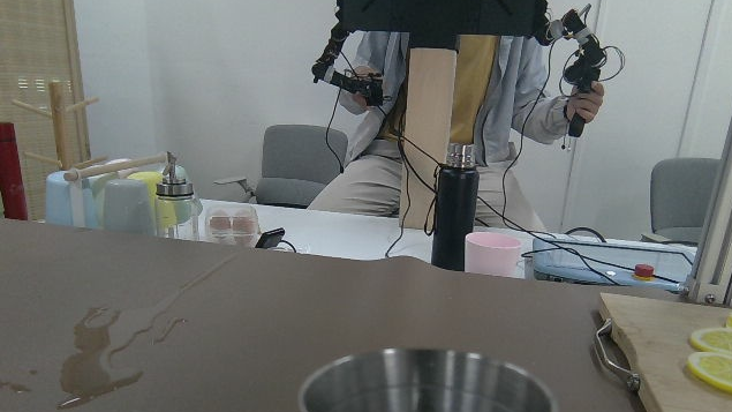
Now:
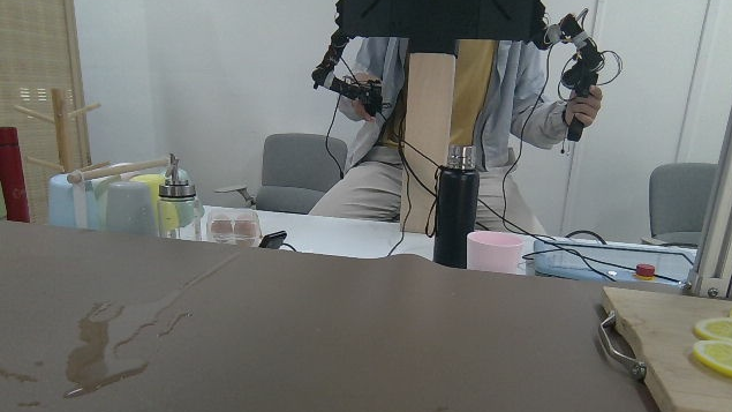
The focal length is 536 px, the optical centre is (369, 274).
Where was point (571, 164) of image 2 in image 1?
[572, 159]
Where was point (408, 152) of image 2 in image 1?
[408, 148]
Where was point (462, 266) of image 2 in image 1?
[460, 268]
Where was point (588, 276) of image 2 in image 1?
[586, 276]
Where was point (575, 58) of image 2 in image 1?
[577, 54]
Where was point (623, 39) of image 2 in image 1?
[625, 36]
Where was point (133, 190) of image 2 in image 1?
[130, 189]
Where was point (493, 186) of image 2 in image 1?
[494, 181]
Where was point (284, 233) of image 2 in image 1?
[282, 231]
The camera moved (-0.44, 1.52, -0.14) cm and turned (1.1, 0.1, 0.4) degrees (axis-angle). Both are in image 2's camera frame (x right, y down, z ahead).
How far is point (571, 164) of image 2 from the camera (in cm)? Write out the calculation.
Same point in image 1: (572, 159)
Lens distortion: small
Without the rotation = (572, 159) rotated by (-1.1, -0.1, -0.4) degrees = (569, 168)
Disparity in y = 168 - 164 = 4 px, too small to triangulate
Estimated depth ≈ 238.5 cm
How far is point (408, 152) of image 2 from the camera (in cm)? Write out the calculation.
Same point in image 1: (408, 148)
Lens distortion: small
Without the rotation = (408, 148) rotated by (-1.1, -0.1, -0.4) degrees = (406, 159)
Disparity in y = 159 - 152 = 7 px, too small to triangulate
Estimated depth ≈ 122.0 cm
